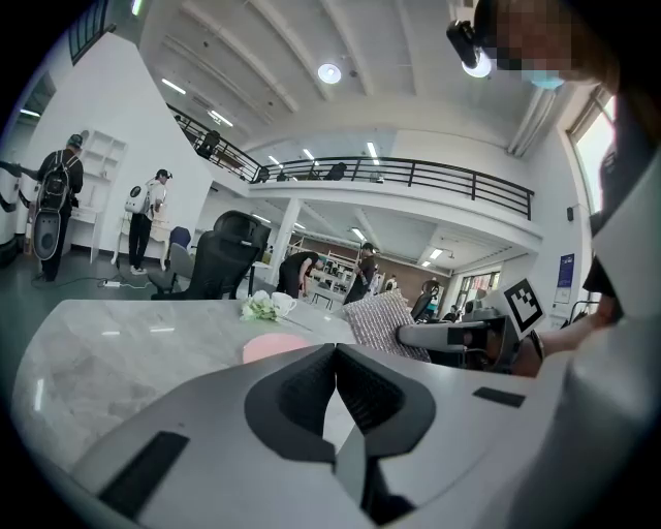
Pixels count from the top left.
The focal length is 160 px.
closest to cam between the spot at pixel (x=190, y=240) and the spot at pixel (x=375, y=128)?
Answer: The spot at pixel (x=190, y=240).
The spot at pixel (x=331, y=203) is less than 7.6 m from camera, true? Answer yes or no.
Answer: Yes.
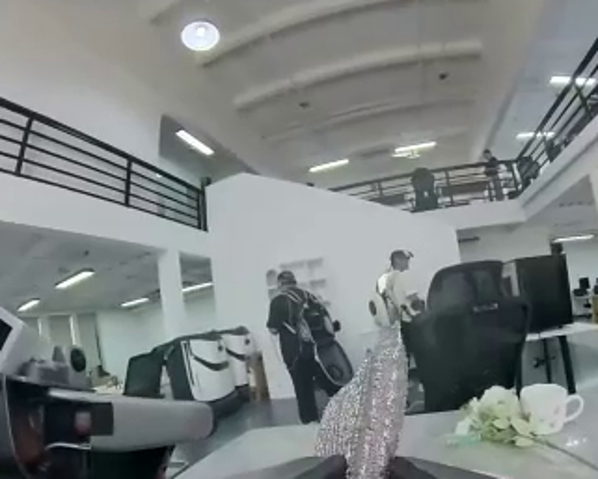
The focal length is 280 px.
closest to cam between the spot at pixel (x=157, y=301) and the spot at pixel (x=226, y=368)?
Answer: The spot at pixel (x=226, y=368).
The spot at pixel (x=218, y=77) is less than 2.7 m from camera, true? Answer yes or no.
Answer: No.
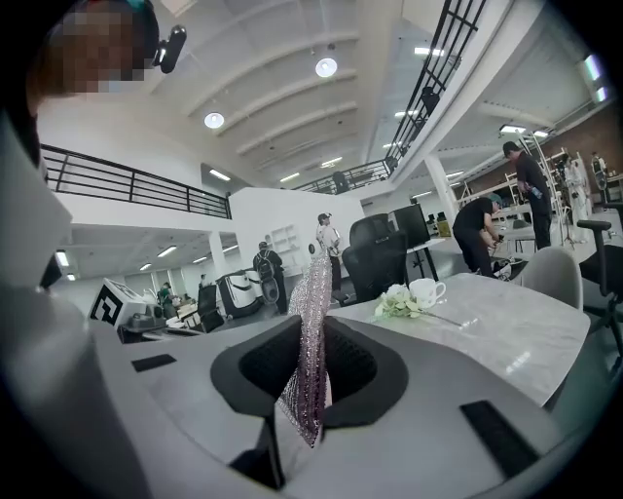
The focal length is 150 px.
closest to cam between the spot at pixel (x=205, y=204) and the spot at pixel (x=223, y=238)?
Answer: The spot at pixel (x=205, y=204).
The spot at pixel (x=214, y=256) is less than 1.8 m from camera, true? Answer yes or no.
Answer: No.
